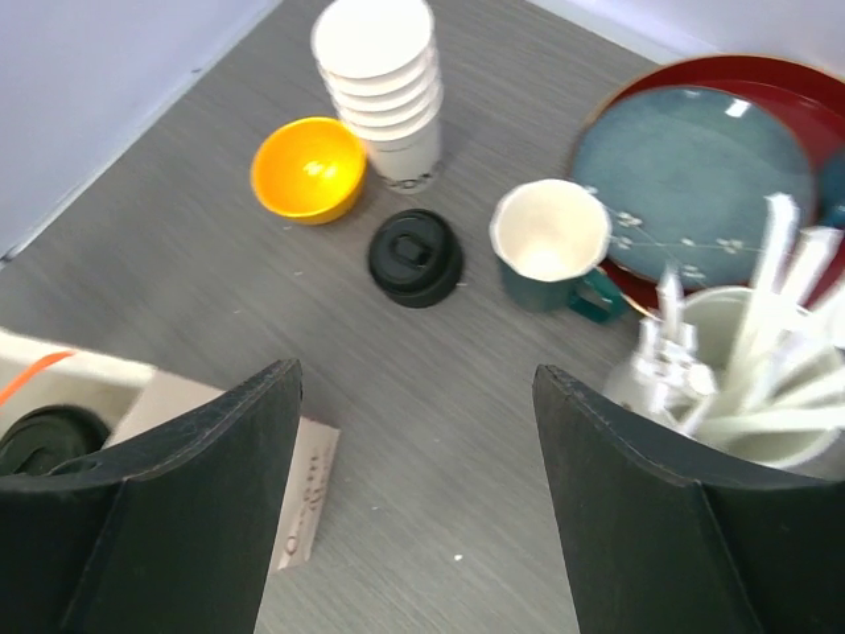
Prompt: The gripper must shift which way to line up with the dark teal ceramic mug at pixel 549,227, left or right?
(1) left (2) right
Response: 2

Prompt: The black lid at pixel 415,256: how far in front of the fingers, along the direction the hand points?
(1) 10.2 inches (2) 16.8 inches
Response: 1

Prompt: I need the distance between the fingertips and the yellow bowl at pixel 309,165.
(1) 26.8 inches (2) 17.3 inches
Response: 2

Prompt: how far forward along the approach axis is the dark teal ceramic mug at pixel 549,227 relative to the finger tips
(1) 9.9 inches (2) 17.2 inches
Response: 1

